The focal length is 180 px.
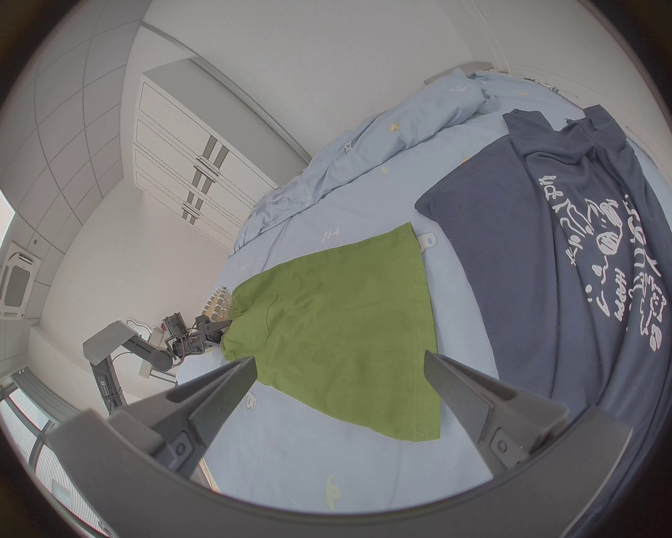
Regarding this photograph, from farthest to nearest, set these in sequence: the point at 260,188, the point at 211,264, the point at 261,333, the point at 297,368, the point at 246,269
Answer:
1. the point at 211,264
2. the point at 260,188
3. the point at 246,269
4. the point at 261,333
5. the point at 297,368

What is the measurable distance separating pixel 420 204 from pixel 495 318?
205 millimetres

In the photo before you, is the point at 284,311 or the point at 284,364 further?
the point at 284,311

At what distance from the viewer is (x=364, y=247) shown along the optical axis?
0.30 m

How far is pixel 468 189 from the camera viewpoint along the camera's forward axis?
0.22 meters

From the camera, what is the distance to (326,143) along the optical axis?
138.1cm

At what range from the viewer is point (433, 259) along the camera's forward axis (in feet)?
0.74

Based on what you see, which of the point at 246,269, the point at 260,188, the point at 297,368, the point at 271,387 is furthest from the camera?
the point at 260,188

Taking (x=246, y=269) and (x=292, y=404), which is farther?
(x=246, y=269)

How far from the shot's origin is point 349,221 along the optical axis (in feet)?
1.34

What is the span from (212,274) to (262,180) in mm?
2011

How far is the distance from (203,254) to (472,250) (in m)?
3.02

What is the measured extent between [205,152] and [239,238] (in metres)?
0.80

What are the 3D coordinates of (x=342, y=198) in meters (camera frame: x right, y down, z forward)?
(0.021, -0.204, 0.500)

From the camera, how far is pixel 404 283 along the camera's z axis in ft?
0.74

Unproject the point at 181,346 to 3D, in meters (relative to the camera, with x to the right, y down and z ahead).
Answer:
(-0.406, 0.201, 0.369)

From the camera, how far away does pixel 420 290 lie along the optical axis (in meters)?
0.21

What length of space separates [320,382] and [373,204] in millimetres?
352

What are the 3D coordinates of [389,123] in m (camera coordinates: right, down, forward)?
(0.160, -0.431, 0.434)

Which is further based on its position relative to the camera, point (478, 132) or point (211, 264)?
point (211, 264)

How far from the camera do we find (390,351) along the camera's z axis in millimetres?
185

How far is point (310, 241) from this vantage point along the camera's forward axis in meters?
0.48

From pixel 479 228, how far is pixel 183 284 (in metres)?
3.36
